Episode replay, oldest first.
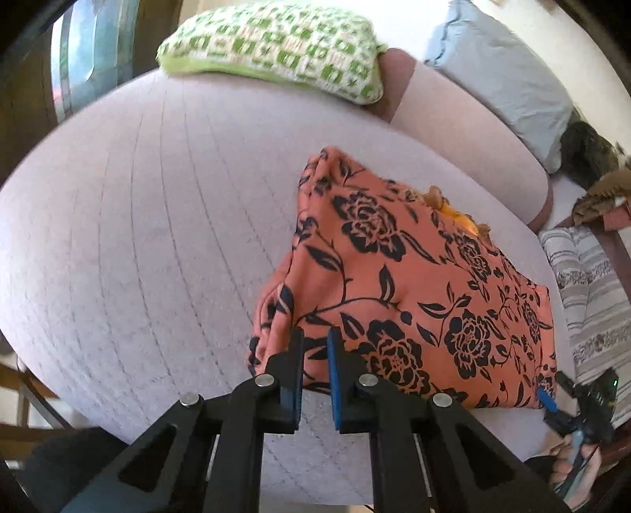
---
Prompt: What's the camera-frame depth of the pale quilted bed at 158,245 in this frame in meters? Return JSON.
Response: {"estimate_m": 0.160}

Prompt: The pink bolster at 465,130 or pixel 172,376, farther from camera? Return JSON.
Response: {"estimate": "pink bolster at 465,130"}

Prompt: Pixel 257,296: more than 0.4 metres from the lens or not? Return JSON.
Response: {"estimate": false}

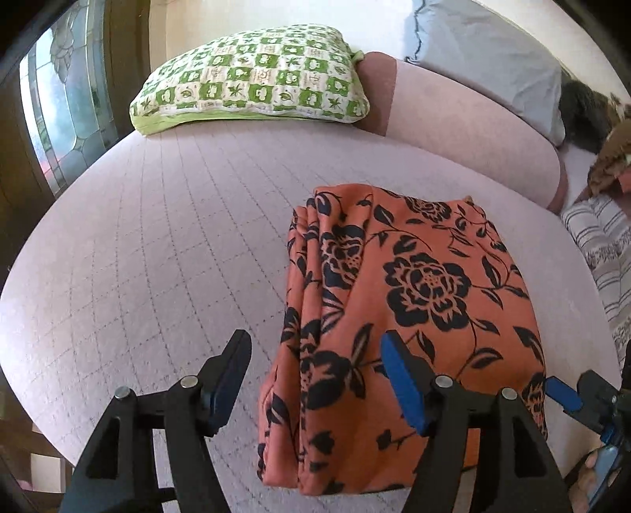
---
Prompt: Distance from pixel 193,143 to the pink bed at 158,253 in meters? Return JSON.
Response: {"estimate_m": 0.267}

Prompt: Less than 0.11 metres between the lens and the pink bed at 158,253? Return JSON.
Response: {"estimate": false}

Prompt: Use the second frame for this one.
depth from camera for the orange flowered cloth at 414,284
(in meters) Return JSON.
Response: {"estimate_m": 0.160}

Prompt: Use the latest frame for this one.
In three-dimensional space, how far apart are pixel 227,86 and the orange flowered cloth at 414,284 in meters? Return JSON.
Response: {"estimate_m": 0.462}

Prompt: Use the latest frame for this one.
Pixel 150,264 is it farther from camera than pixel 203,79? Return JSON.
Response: {"estimate": false}

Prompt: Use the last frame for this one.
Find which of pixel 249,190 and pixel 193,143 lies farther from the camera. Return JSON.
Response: {"estimate": "pixel 193,143"}

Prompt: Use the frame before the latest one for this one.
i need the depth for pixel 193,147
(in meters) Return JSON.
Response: {"estimate_m": 0.232}

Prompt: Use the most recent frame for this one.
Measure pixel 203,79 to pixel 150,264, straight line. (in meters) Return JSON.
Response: {"estimate_m": 0.386}

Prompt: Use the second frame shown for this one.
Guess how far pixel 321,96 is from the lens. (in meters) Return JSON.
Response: {"estimate_m": 0.381}

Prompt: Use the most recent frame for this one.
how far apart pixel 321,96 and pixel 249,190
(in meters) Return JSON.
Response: {"estimate_m": 0.280}

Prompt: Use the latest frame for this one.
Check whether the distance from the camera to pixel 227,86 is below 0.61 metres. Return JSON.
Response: {"estimate": true}

